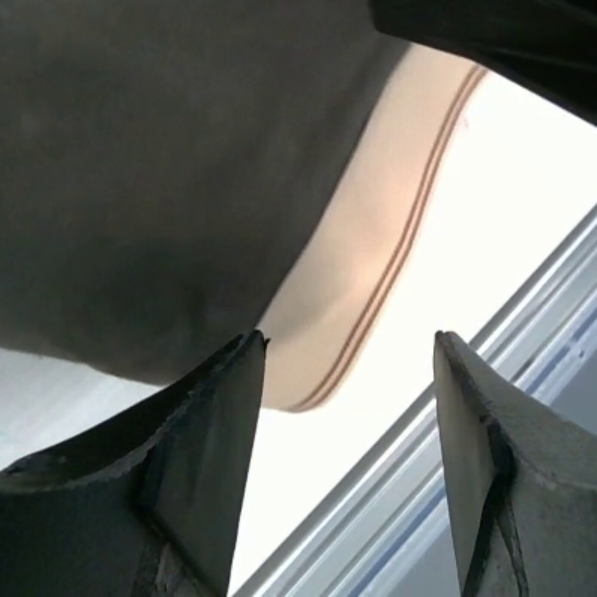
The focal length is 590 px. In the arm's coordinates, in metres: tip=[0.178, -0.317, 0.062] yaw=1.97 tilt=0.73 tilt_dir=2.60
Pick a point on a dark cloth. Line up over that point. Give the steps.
Dark cloth: pixel (87, 104)
Going straight down, the gripper lands at: (259, 261)
Gap right in the image: about -0.042 m
Gap up in the image: about 0.056 m
Image right, in the arm's axes = (cos(yaw), sin(yaw)) = (cos(1.97), sin(1.97)) = (-0.389, 0.921)
Image up, in the arm's axes = (-sin(yaw), cos(yaw)) = (-0.921, -0.389)
Move = gap right * image right + gap up * image up = -0.042 * (-0.389, 0.921) + 0.056 * (-0.921, -0.389) = (-0.035, -0.060) m
Target = tip + move = (0.178, -0.317) + (-0.035, -0.060) = (0.143, -0.377) m
Distance to move = sqrt((-0.035)^2 + (-0.060)^2) = 0.069 m
Lined up before the move (within 0.02 m)? 0.069 >= 0.02, so no
